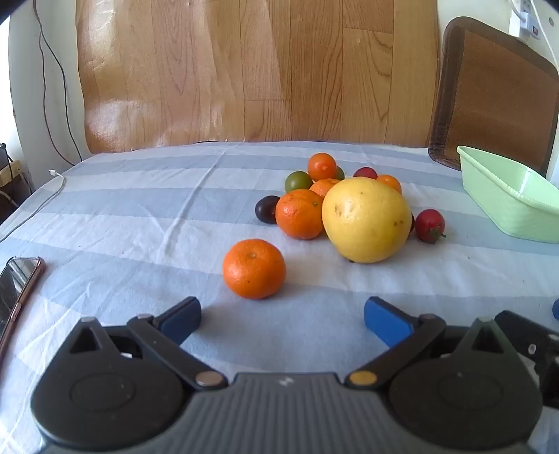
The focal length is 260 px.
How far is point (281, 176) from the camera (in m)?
0.304
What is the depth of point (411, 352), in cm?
6.9
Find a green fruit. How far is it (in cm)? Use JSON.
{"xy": [298, 181], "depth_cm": 24.5}
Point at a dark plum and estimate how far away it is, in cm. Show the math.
Pixel: (266, 209)
Edge pixels: (264, 222), (268, 195)
Size in pixels = √((268 − 264)² + (222 − 195)²) = 27 px
Real size ≈ 2.4 cm
Depth = focal length × real size ÷ size in pixels = 260 × 2.4 ÷ 27 = 23.1 cm
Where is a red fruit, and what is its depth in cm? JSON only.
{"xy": [430, 226], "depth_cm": 19.1}
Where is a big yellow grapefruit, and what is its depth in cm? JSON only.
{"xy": [366, 219], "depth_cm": 15.1}
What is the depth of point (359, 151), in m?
0.410
